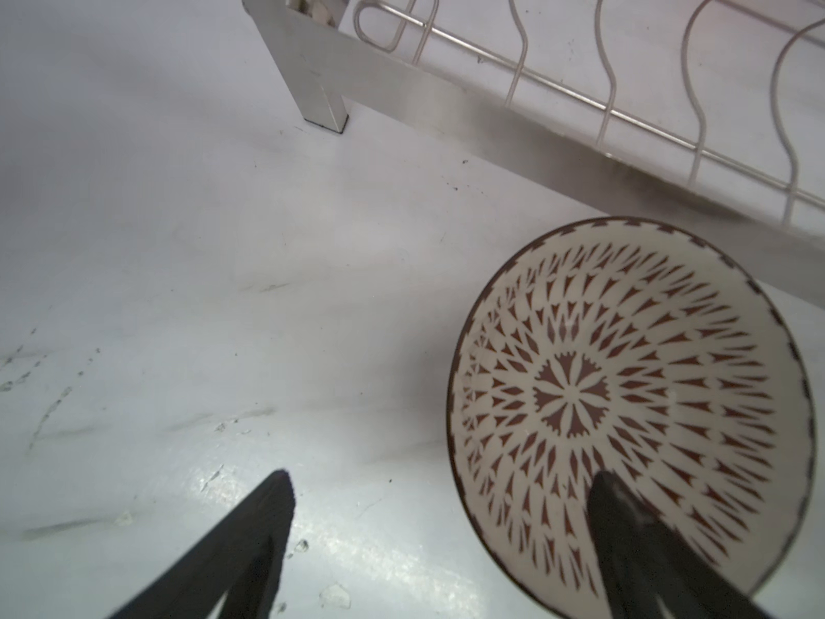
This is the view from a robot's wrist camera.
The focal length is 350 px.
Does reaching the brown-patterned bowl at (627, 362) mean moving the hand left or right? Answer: right
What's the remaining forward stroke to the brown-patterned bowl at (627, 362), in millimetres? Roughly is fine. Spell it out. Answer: fifty-seven millimetres
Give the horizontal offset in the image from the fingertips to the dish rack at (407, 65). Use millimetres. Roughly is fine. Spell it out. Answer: seven millimetres left
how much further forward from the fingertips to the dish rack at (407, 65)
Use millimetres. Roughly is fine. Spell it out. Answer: fifty-six millimetres
